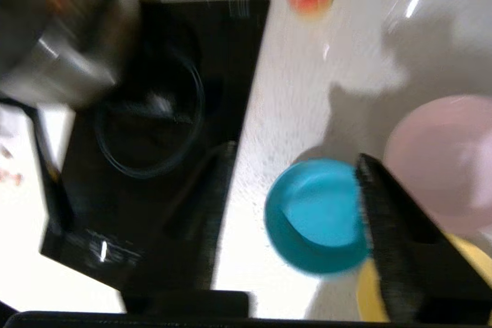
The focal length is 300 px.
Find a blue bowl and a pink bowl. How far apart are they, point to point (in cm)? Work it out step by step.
Blue bowl: at (314, 213), depth ≈ 34.0 cm
Pink bowl: at (464, 160), depth ≈ 31.1 cm
Gap in the image plane ≈ 16.5 cm
Depth gap = 34.0 - 31.1 = 2.9 cm
Straight-line distance = √(gap in the image plane² + depth gap²) = √(16.5² + 2.9²) = 16.8 cm
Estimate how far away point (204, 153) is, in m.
0.402
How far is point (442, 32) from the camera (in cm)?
33.0
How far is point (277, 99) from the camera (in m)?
0.384
